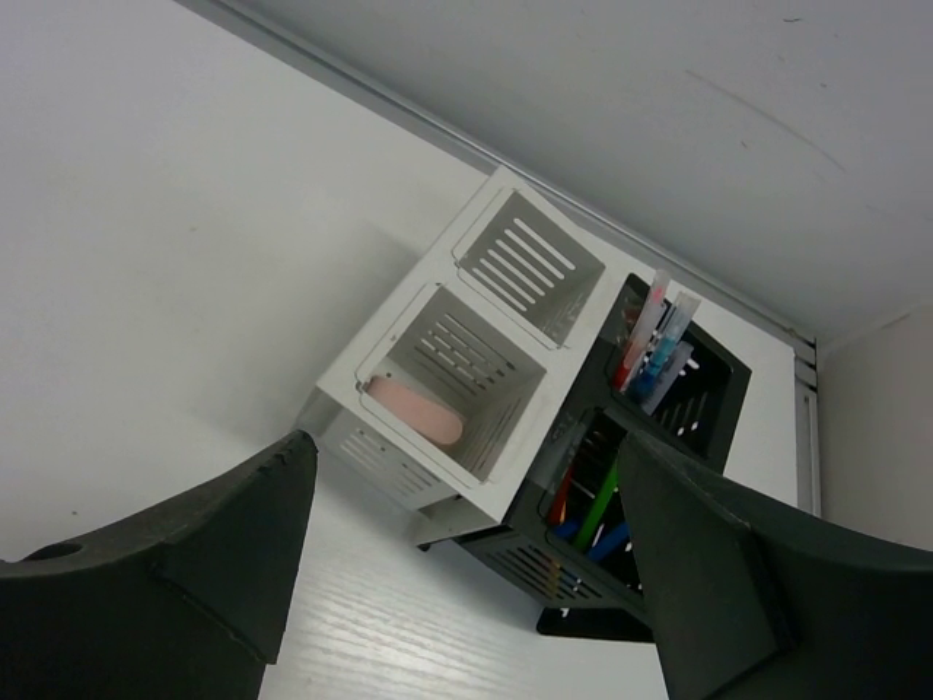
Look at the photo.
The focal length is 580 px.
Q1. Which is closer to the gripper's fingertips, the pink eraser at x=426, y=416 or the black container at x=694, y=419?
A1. The pink eraser

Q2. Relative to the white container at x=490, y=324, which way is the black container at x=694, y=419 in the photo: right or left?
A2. Right

